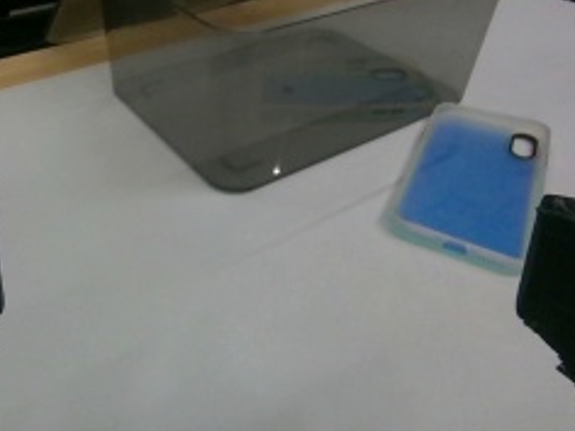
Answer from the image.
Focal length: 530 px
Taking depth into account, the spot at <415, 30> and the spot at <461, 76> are 8.4 centimetres apart.
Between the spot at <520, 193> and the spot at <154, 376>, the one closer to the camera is the spot at <154, 376>.
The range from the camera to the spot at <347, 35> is 28.6 centimetres.
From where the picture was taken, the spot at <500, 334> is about 25.6 centimetres away.
